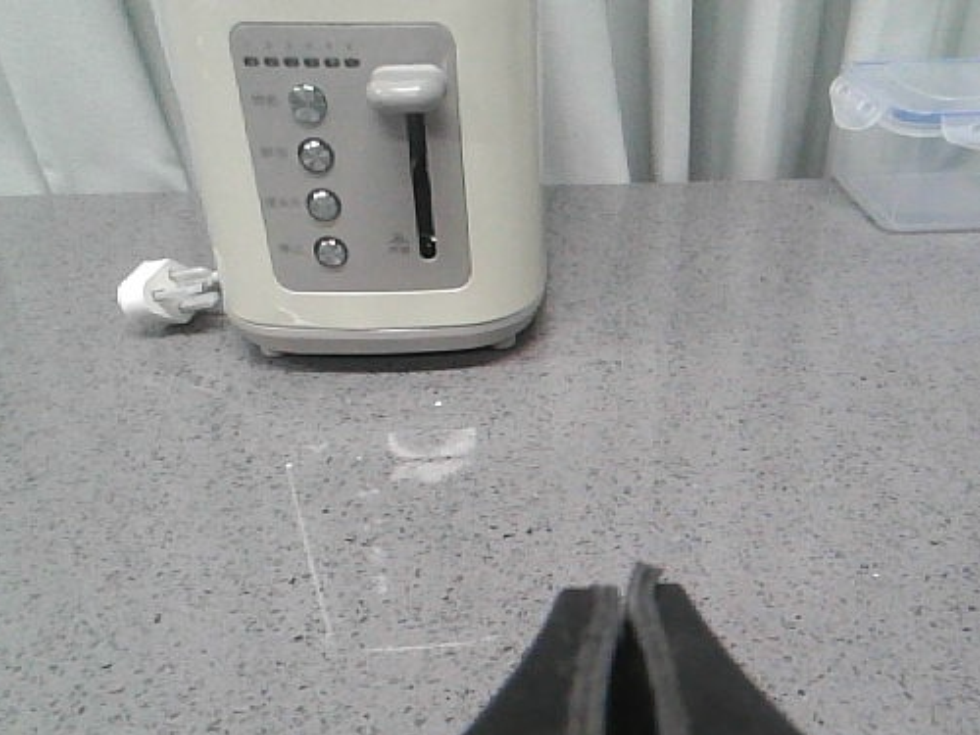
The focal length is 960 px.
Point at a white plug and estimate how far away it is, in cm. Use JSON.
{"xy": [161, 289], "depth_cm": 46.7}
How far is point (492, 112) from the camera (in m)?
0.390
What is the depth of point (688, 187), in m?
0.669
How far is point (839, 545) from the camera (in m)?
0.355
